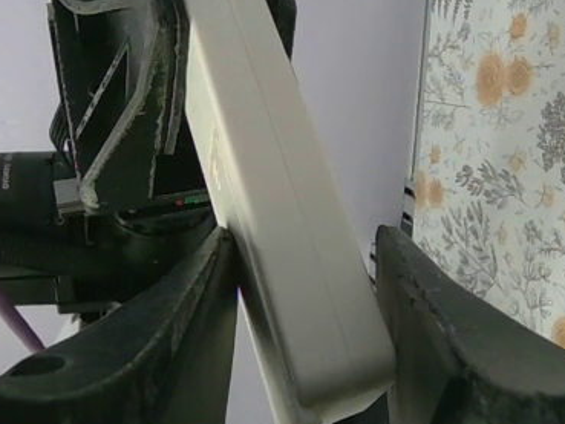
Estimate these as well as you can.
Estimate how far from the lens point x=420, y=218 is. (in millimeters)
Approximately 680 mm.

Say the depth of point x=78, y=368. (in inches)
2.9 in from the camera.

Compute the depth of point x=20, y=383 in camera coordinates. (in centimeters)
4.1 cm from the camera.

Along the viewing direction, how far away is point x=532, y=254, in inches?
I'd say 19.6 in.

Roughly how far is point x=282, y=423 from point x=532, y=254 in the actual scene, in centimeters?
About 41.4 cm, straight-line.

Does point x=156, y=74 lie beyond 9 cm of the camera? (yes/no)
Yes.

